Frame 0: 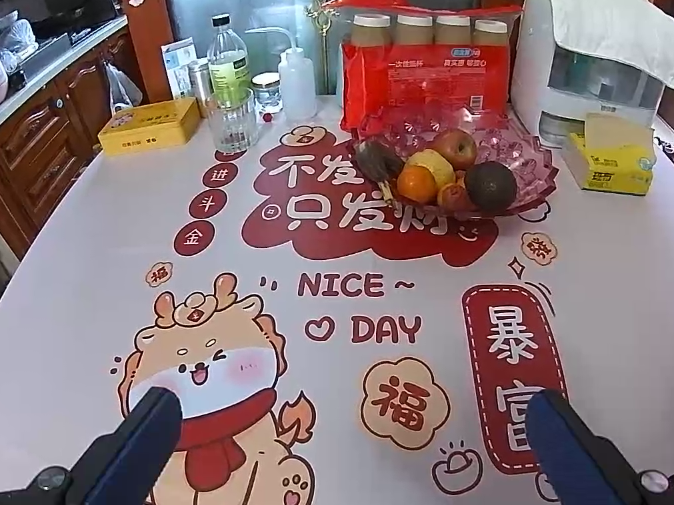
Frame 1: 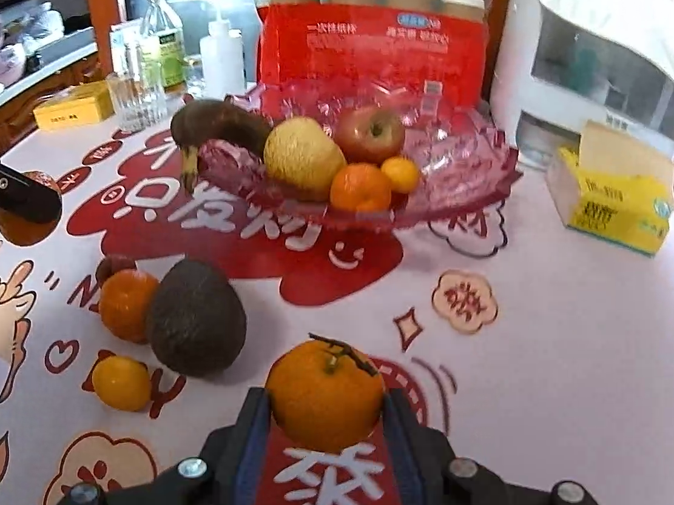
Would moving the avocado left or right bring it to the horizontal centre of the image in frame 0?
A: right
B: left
B
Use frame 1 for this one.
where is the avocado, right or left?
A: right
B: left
B
